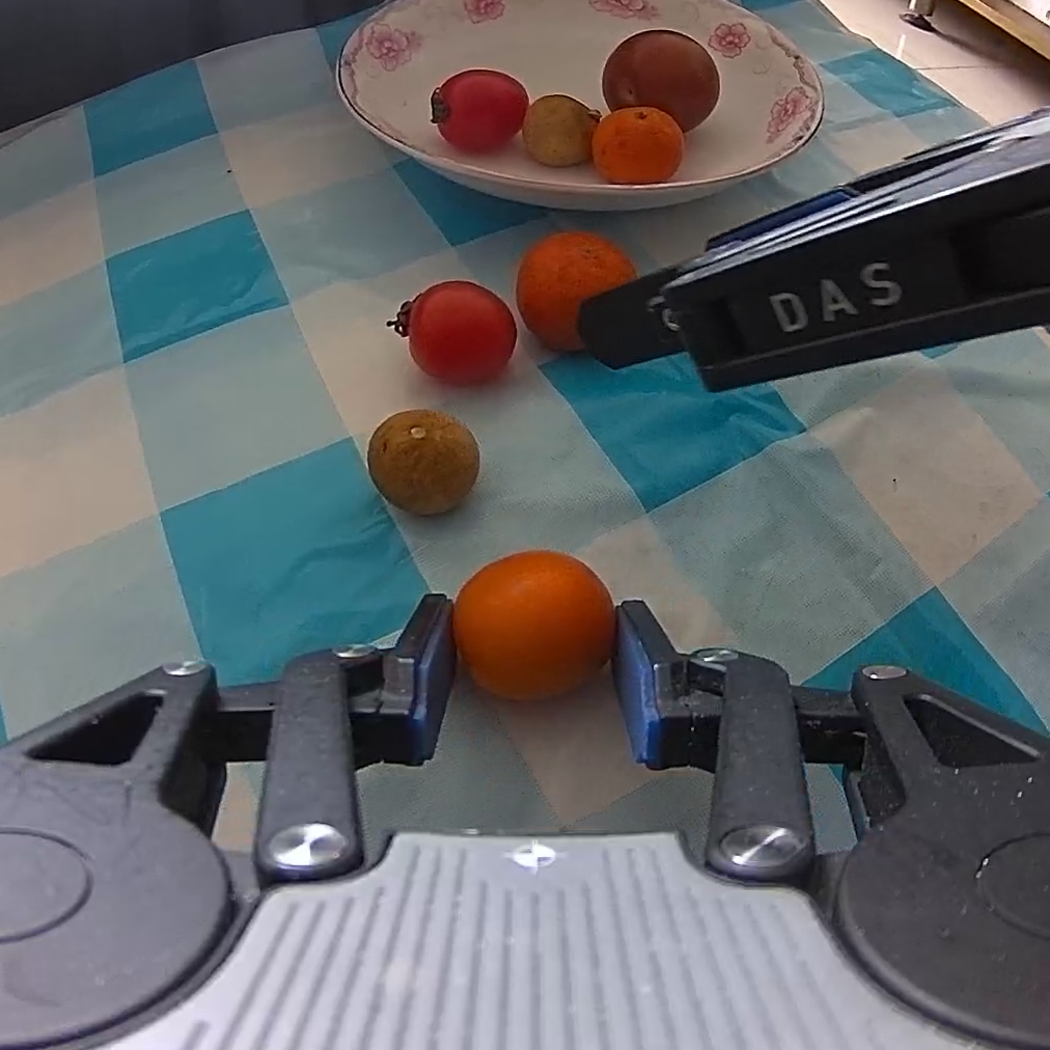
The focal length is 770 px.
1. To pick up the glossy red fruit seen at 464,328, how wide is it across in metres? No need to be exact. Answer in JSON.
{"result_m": 0.03}
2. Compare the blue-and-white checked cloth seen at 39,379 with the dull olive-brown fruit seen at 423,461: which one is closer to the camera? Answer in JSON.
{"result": "dull olive-brown fruit"}
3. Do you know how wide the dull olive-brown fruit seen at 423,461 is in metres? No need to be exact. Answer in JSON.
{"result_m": 0.03}
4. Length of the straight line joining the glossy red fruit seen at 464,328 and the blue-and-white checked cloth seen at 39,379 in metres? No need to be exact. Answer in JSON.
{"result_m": 0.14}
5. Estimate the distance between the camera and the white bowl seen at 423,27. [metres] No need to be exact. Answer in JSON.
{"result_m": 0.30}
